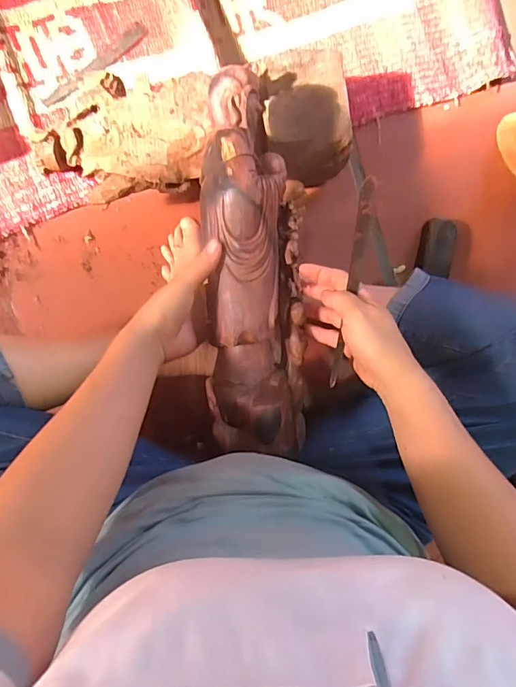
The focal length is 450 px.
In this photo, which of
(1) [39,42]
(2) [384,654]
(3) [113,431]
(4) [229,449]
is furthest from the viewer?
(1) [39,42]

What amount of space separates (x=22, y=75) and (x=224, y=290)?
0.423 meters

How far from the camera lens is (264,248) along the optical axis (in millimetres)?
445

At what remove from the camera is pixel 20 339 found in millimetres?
597

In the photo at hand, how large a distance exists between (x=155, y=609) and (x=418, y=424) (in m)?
0.259

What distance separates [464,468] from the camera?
0.350 meters

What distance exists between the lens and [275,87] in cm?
52.8

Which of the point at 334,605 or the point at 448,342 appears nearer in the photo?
the point at 334,605

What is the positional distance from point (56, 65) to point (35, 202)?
0.597 ft

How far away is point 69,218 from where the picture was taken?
600 millimetres

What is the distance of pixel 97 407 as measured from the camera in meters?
0.352

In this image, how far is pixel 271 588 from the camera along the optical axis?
0.199 m

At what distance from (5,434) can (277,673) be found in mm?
326

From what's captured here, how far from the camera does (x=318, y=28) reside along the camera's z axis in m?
0.624

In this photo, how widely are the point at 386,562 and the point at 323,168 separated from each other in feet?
1.497

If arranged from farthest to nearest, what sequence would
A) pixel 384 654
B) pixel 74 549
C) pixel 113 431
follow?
pixel 113 431 > pixel 74 549 > pixel 384 654

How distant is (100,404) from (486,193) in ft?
1.976

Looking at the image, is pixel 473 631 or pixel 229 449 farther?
pixel 229 449

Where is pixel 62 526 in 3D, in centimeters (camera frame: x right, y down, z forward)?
(-12.6, 11.8, 29.3)

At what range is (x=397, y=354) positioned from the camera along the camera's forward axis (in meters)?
0.378

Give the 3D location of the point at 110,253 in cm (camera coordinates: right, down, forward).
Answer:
(-19.8, -12.1, 61.0)

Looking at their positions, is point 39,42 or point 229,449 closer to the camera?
point 229,449

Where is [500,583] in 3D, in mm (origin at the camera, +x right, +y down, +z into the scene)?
(173, 171, 322)
